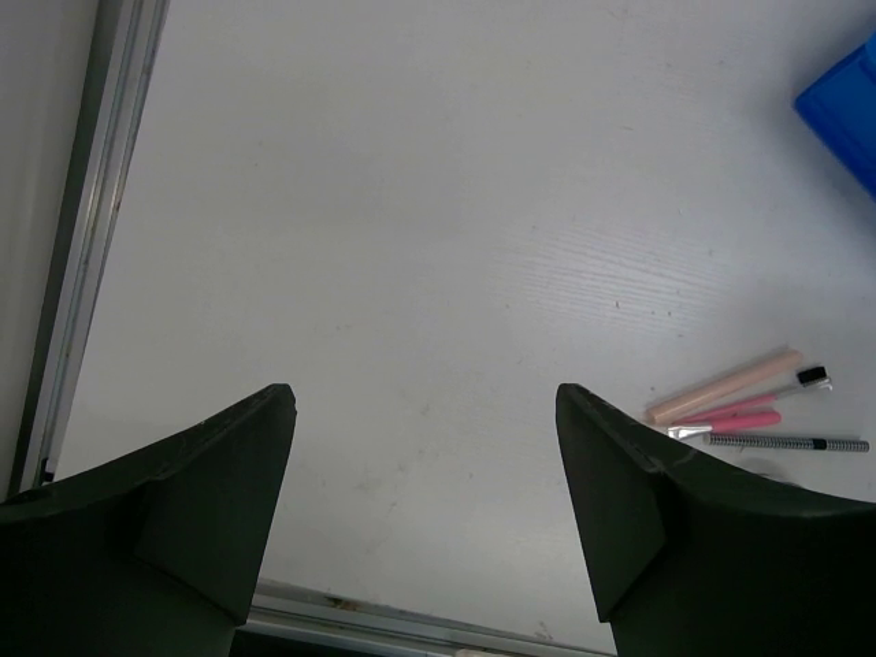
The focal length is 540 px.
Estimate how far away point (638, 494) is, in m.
0.087
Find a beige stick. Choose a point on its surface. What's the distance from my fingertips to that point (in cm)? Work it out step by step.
Where the fingertips would meet: pixel (420, 394), depth ≈ 14.9 cm
Beige stick: pixel (682, 404), depth ≈ 42.7 cm
Forward = object depth − fingertip depth = 42.7 − 14.9 = 27.8 cm
Right of the fingertips ≈ 19.9 cm
Down from the fingertips ≈ 3.8 cm
Total distance = √(forward² + right² + down²) = √(27.8² + 19.9² + 3.8²) = 34.4 cm
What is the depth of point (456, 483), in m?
0.431
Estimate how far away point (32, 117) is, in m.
0.446
